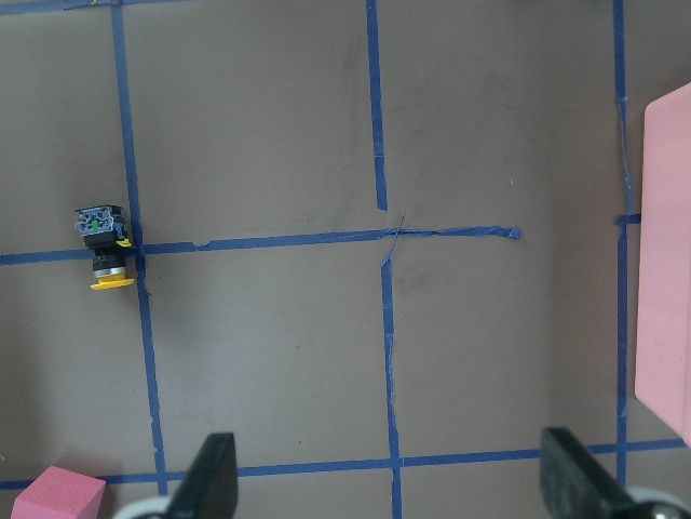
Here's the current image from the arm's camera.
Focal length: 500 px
From where this photo was taken, how far away is the spot at pixel 539,394, in centimetres? Tell me briefly.
Roughly 51.3 cm from the viewpoint.

What distance separates the spot at pixel 469,112 from the camera, in centimetres? Tell me briefly.
Approximately 47.9 cm.

what is distance between the spot at pixel 150,27 and the spot at pixel 539,394
Use centimetres. Tell me briefly.
I get 52.2 cm.

What's the z-distance of the spot at pixel 296,68 from the camera, in centimetres? Tell me briefly.
I'd estimate 47.4 cm.

Give me the range from the camera to the spot at pixel 154,493. Use centimetres. Tell me briefly.
Depth: 52.4 cm.

